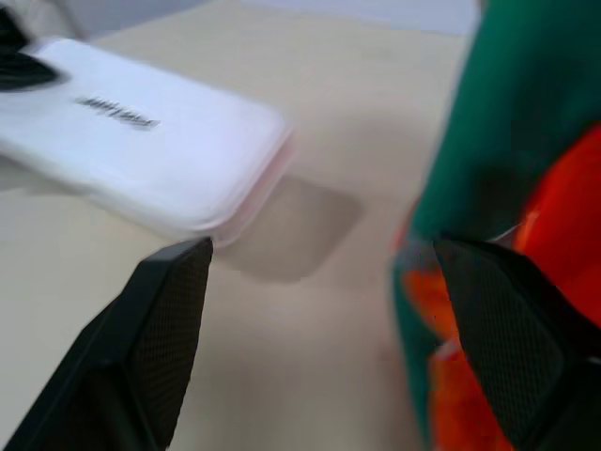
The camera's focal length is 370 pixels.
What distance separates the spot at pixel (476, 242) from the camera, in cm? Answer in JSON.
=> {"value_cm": 8.6}
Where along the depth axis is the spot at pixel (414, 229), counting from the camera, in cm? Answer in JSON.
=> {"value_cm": 11.0}
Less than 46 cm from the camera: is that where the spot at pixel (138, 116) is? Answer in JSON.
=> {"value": true}
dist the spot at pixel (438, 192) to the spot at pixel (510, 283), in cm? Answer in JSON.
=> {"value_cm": 3.5}
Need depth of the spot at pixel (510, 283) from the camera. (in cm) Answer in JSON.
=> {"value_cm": 6.8}
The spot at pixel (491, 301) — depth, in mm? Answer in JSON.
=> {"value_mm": 74}
